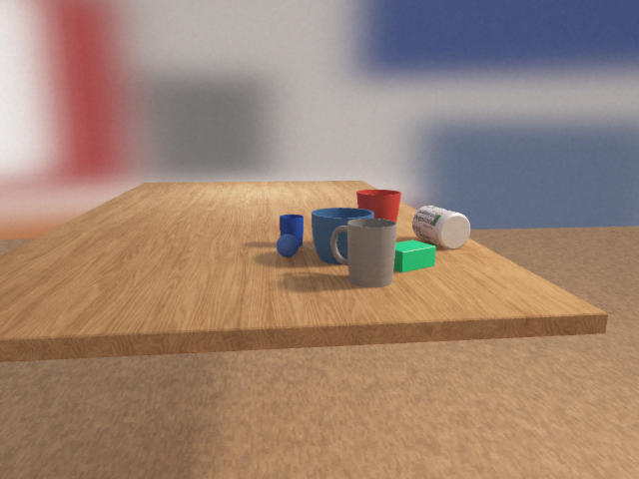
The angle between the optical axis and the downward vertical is 77 deg.
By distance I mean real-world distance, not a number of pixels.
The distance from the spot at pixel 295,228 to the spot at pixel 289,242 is 9 cm.
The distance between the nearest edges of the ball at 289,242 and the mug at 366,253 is 11 cm.
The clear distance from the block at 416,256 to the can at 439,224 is 8 cm.
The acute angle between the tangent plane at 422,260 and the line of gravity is 0 deg.
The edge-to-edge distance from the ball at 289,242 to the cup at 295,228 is 5 cm.
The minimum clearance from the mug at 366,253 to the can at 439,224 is 21 cm.
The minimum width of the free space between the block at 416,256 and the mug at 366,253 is 4 cm.
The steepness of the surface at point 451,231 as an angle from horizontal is 90 deg.
